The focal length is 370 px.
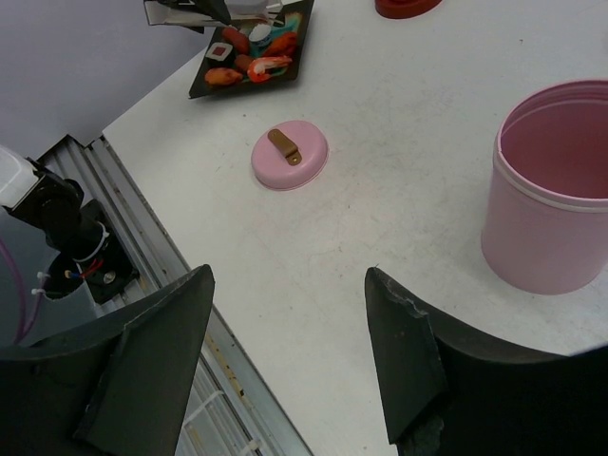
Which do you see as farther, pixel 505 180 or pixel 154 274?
pixel 154 274

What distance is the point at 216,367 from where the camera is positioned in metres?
0.418

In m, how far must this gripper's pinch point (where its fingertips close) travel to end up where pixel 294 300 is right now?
0.278

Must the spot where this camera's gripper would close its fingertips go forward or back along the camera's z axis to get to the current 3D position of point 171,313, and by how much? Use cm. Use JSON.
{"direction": "back", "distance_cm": 4.7}

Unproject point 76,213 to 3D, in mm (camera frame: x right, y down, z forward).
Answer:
(-303, -27, 490)

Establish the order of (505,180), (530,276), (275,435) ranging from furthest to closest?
1. (275,435)
2. (530,276)
3. (505,180)

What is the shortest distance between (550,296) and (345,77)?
41.3 centimetres

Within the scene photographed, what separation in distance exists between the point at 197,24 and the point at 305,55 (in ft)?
0.613

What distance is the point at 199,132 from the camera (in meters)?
0.626

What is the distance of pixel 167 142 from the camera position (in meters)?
0.642

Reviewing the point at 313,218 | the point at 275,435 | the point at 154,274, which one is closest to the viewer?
the point at 275,435

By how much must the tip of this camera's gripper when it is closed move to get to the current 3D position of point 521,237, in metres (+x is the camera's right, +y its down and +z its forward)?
(0.174, -0.013, 0.137)

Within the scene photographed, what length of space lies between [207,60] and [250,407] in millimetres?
584

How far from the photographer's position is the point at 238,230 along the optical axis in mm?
496

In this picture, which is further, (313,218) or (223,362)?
(313,218)

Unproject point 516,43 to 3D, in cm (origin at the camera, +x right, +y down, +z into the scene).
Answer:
(28.5, -25.6, 49.5)

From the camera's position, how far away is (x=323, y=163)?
1.641 ft

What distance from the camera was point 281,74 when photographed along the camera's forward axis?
1.950ft

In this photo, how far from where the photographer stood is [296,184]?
495mm

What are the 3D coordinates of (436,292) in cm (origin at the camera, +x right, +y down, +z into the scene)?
(13.3, 5.9, 37.4)

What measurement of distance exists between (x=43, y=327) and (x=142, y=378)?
0.567 meters

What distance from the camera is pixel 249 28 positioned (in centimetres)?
69.4

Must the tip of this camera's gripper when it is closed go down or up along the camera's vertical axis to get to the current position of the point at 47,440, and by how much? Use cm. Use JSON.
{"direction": "down", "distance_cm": 1.6}

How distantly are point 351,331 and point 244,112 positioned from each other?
1.328ft

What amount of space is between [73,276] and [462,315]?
0.527 m

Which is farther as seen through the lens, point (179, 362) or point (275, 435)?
point (275, 435)

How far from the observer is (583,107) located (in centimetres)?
27.4
